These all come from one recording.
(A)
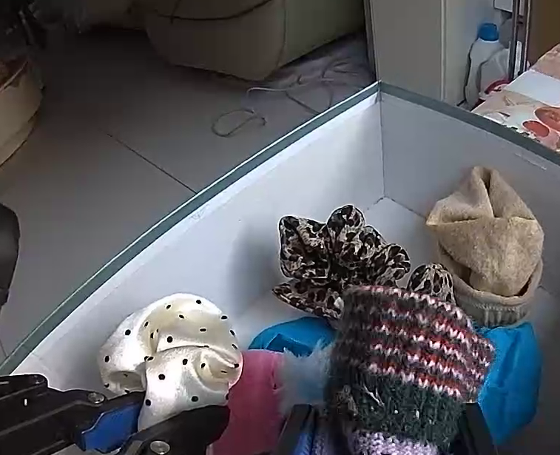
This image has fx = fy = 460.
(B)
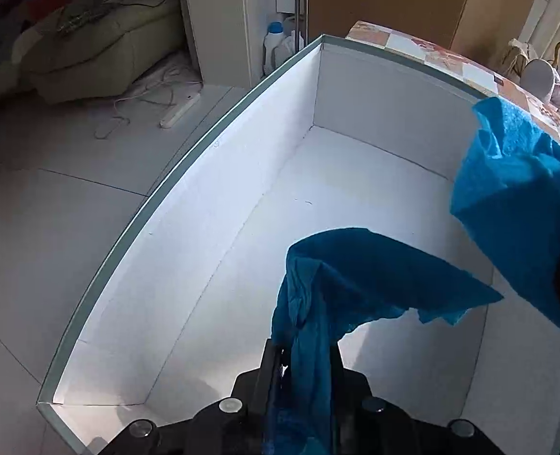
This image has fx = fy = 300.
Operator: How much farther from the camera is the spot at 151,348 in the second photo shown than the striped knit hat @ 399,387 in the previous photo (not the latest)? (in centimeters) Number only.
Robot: 5.2
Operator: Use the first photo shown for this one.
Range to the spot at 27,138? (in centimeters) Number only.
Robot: 204.5
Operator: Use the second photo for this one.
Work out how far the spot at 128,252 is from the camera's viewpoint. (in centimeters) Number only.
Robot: 11.1
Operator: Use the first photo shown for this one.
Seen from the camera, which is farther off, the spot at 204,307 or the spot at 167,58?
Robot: spot at 167,58
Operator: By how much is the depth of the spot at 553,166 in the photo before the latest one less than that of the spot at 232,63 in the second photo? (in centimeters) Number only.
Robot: 96.8
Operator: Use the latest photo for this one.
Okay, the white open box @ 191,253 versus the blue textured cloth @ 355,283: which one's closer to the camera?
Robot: blue textured cloth
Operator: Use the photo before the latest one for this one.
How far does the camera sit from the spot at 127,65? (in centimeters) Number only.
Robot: 224.9
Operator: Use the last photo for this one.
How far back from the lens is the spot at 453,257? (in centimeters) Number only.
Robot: 20.4
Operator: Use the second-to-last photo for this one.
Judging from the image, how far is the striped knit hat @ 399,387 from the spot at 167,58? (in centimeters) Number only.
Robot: 190.9
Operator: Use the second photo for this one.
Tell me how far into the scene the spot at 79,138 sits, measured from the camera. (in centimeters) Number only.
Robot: 115.8
